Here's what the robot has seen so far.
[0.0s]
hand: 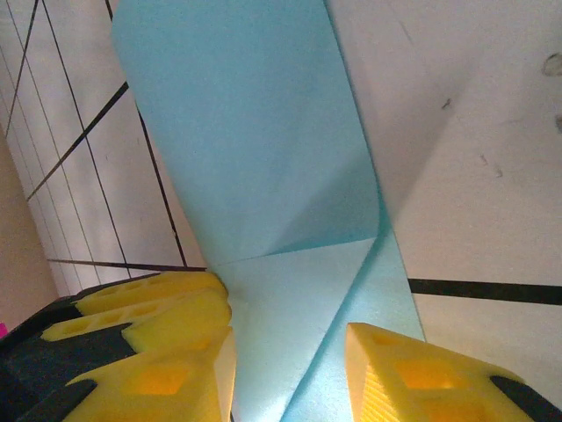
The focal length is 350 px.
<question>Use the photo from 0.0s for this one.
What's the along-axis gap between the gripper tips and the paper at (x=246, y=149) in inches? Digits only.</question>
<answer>2.0</answer>
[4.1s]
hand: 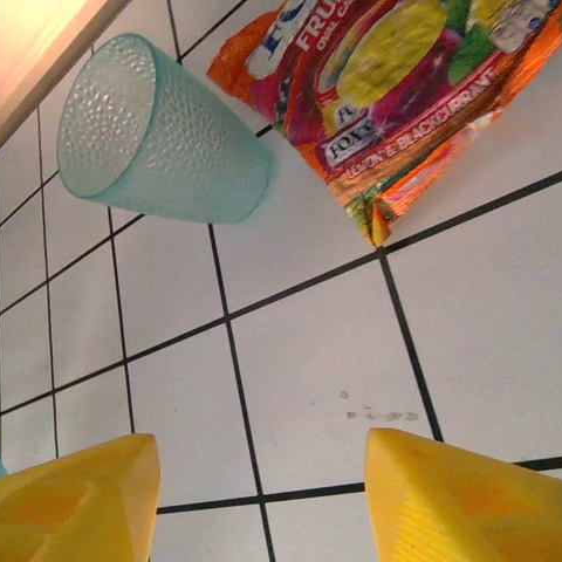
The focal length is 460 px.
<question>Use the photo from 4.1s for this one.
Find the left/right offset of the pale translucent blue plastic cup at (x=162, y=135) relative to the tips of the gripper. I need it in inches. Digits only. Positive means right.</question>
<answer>-1.5</answer>
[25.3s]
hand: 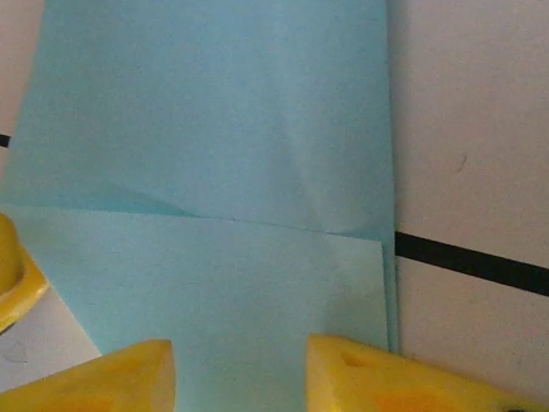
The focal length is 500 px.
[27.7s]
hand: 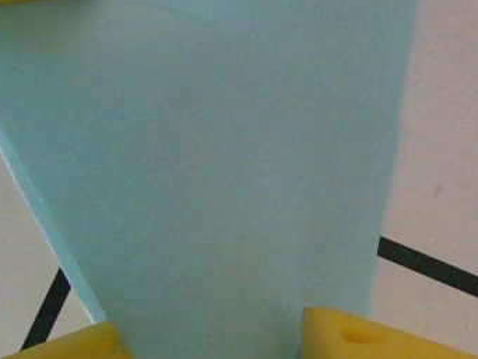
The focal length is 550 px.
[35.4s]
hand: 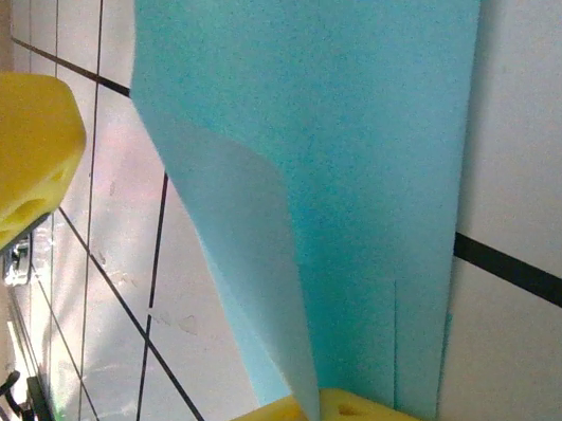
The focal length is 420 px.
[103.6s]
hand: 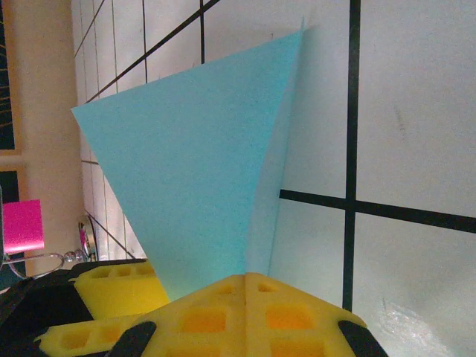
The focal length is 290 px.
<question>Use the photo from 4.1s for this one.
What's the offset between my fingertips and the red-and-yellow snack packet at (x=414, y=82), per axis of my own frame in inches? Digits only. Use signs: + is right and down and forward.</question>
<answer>(2.6, -2.5, 5.5)</answer>
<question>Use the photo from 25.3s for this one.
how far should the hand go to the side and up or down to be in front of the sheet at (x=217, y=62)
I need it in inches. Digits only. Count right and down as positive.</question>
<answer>(-0.2, -1.9)</answer>
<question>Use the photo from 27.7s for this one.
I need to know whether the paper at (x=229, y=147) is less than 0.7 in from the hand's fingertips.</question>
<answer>Nope.</answer>
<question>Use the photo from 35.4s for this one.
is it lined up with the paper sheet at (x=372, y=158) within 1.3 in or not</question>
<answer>Nope.</answer>
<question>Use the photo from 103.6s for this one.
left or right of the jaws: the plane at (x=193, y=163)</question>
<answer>left</answer>
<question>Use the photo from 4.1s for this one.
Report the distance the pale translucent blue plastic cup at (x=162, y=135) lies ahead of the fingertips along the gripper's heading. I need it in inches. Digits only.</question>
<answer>5.1</answer>
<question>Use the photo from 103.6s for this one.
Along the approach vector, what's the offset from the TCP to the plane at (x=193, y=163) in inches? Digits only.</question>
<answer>2.1</answer>
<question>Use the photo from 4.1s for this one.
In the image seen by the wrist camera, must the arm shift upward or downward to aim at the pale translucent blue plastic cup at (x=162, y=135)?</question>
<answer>up</answer>
